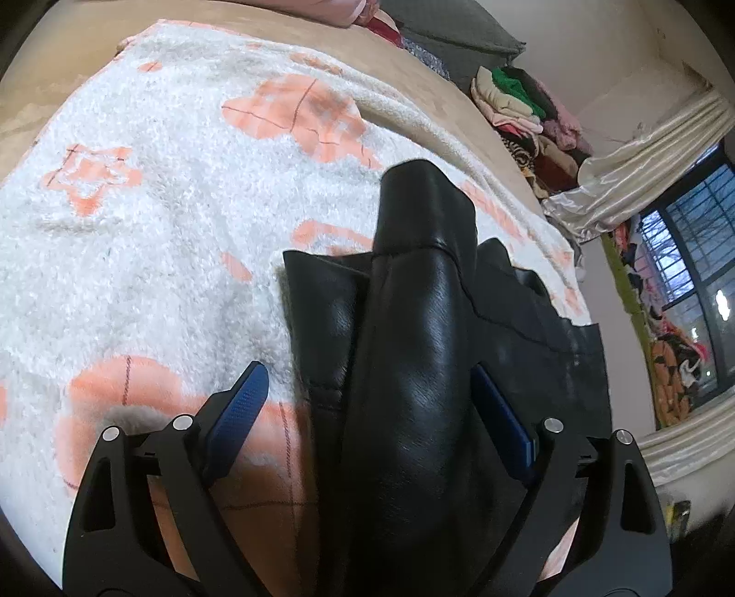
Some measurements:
Operator: Of the point at (201, 461) and the point at (276, 352), is the latter farther from the camera?
Robot: yes
Operator: What's the camera's distance to the white fleece blanket located at (161, 230)?
Robot: about 3.9 inches
Operator: In this image, which is closer: the point at (455, 67) or the black leather garment located at (414, 368)?
Robot: the black leather garment located at (414, 368)
Operator: Depth comparison between the point at (346, 54) and the point at (276, 227): which is farther?
Robot: the point at (346, 54)
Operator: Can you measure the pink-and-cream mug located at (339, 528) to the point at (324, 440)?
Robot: I don't see any pink-and-cream mug in this image.
Operator: Tell me the distance from the viewpoint to the tan bed located at (414, 92).
Robot: about 21.1 inches
